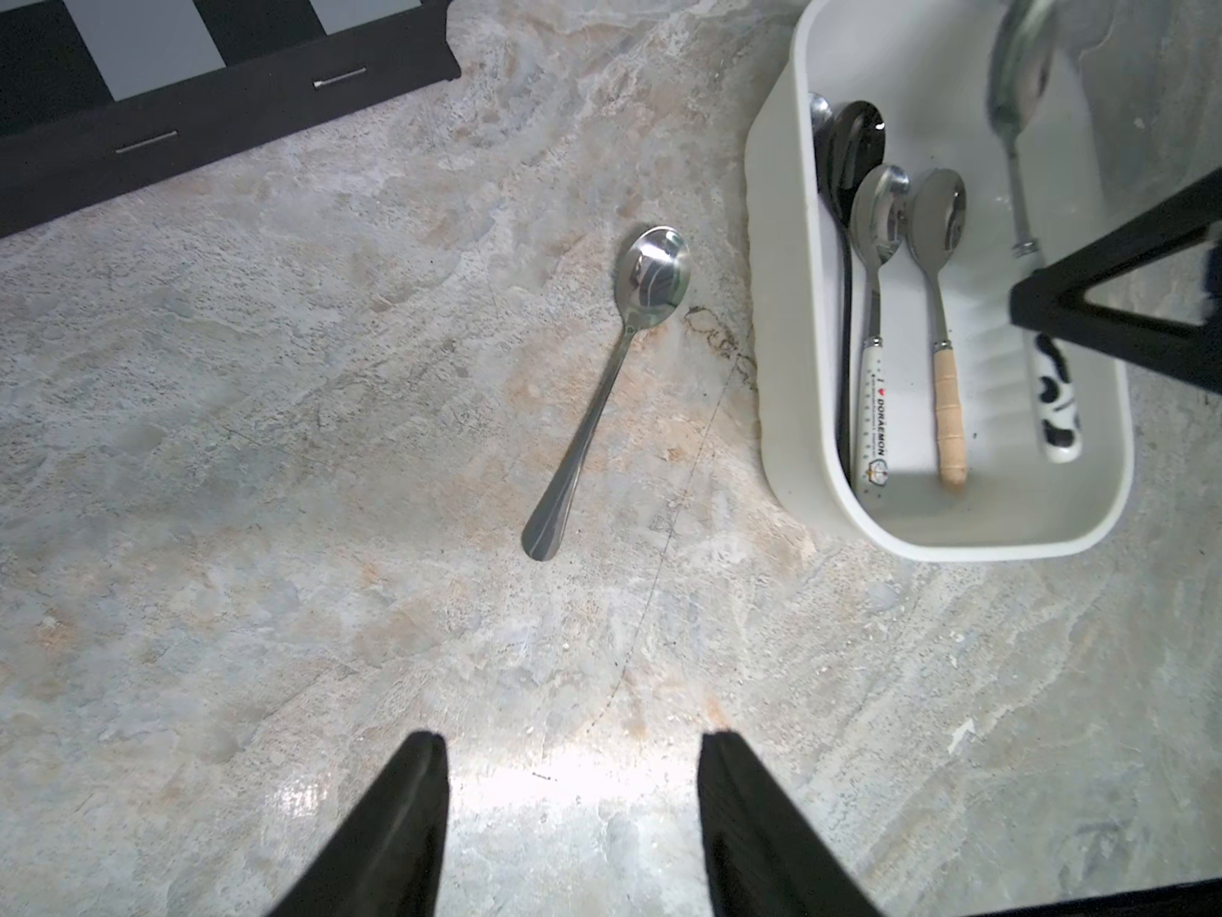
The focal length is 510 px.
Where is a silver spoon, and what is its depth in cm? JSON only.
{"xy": [936, 208], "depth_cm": 29.1}
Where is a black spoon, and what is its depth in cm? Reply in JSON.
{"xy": [850, 141], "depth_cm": 28.0}
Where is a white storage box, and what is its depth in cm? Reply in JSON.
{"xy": [900, 55], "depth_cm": 26.5}
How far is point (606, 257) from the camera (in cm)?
26.3
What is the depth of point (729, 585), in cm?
25.8
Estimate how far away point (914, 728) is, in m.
0.269
